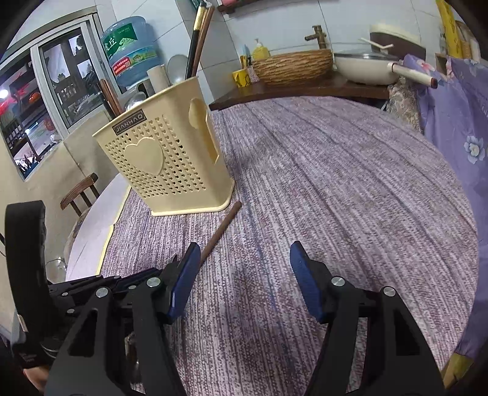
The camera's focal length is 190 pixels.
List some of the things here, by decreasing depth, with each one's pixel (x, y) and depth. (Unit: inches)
- yellow cup: [241, 77]; 36.4 in
- yellow soap dispenser: [260, 52]; 33.7 in
- brown woven basin: [299, 67]; 22.7 in
- white frying pan: [373, 68]; 16.2 in
- brown wooden chopstick: [215, 238]; 7.9 in
- beige plastic utensil holder: [166, 146]; 6.9 in

